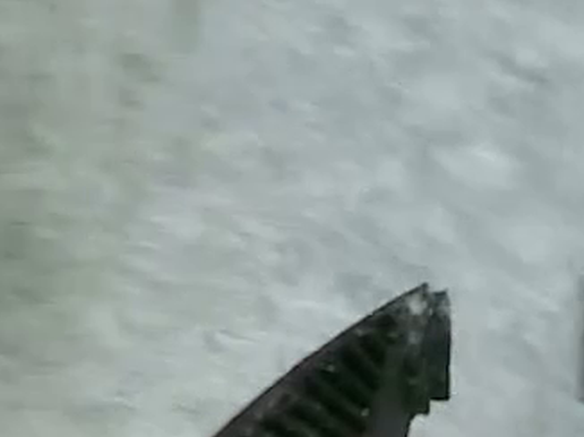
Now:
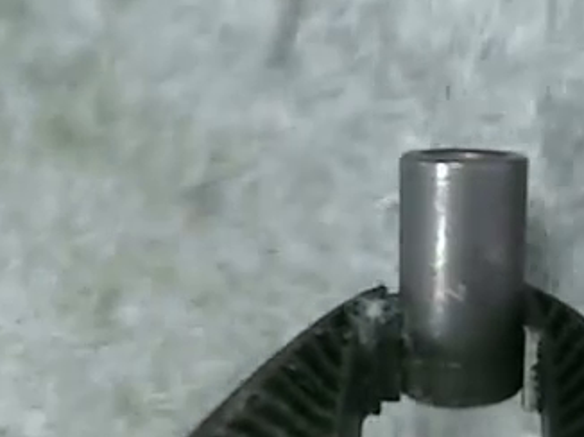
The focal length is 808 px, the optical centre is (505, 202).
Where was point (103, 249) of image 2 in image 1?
out of view
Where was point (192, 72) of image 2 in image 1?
out of view
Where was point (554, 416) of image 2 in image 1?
on the gripper
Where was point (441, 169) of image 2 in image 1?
out of view
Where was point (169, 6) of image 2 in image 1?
out of view
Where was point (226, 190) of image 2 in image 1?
out of view
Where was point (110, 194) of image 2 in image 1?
out of view
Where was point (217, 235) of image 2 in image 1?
out of view
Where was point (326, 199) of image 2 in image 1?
out of view
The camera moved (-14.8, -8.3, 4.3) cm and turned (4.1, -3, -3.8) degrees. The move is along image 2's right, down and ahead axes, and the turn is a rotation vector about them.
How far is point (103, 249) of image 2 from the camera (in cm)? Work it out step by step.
Match in image 1: out of view, so can't triangulate
Depth by eye ~ 15.1 cm
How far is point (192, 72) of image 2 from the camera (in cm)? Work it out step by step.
Match in image 1: out of view, so can't triangulate
Depth by eye ~ 14.2 cm
